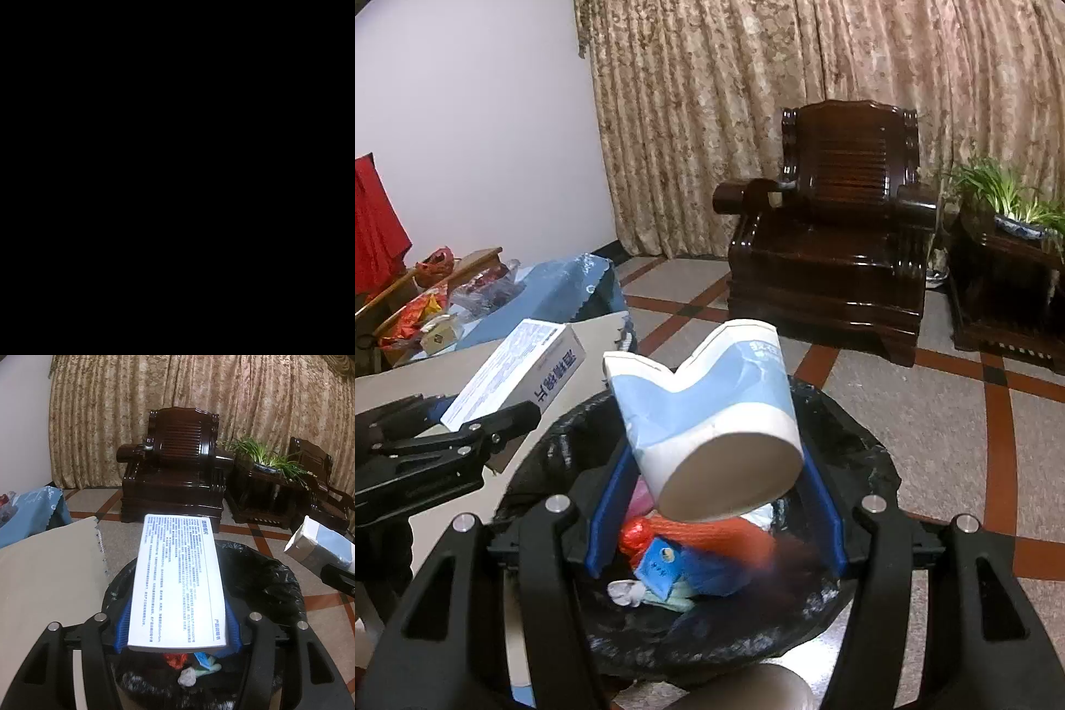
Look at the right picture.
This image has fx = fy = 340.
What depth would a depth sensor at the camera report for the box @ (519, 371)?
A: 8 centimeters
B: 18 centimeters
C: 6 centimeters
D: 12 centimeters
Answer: B
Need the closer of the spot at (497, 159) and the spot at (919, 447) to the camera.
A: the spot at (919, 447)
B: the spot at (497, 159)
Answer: A
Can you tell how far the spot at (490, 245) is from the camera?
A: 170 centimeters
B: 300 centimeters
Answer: A
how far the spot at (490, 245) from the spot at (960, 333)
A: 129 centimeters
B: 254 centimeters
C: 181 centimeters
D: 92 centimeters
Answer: B
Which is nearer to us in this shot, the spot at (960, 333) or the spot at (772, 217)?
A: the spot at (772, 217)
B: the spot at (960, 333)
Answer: B
